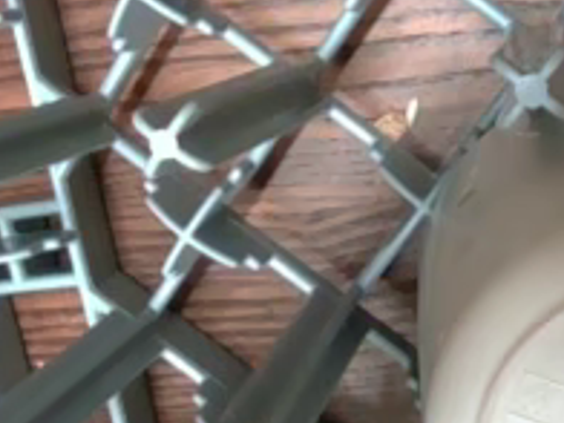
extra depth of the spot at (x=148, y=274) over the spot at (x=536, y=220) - 131 mm
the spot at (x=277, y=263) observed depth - 216 mm
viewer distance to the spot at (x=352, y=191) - 222 mm
